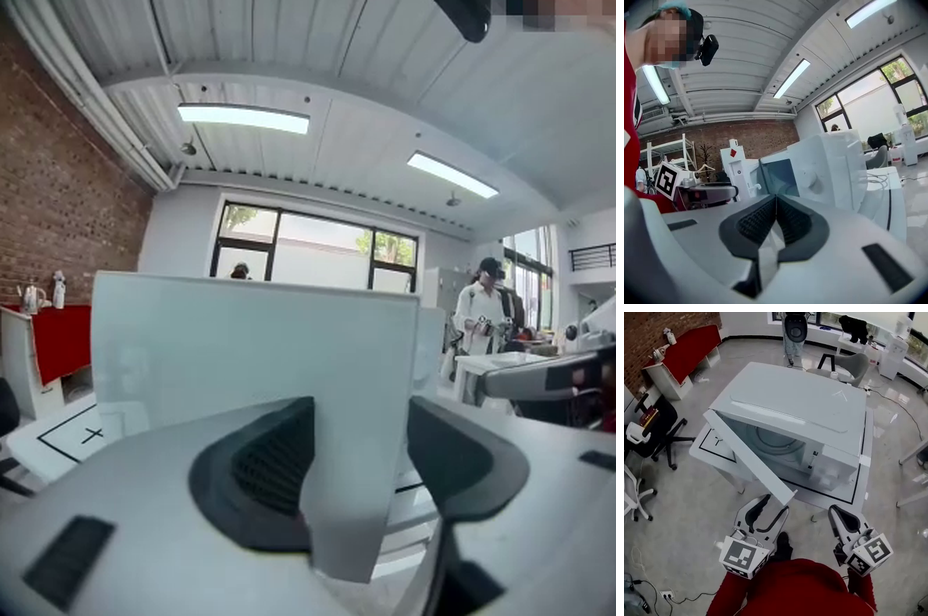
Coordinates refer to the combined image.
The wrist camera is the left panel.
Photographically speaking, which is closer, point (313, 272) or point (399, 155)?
point (399, 155)

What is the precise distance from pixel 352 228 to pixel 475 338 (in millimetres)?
2735

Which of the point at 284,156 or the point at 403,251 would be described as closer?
the point at 284,156

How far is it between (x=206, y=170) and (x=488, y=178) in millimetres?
3965

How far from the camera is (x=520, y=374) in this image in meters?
0.113

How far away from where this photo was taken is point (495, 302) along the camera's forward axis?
123.2cm

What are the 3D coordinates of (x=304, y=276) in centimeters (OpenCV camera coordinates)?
(-7.3, -50.6, 334.3)

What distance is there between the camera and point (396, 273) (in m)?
3.507

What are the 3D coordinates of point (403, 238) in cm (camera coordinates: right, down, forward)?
(173.8, -130.7, 347.2)

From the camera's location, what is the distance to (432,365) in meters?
0.226

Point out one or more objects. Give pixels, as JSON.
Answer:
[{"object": "door", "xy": [248, 361]}]

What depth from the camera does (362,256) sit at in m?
3.423

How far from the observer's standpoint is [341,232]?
3367 mm

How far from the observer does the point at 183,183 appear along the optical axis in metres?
2.793

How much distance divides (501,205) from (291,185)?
10.783 ft

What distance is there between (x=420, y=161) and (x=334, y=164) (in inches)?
48.25

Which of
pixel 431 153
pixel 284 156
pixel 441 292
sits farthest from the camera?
pixel 441 292

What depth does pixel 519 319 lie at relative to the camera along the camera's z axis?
2.856m
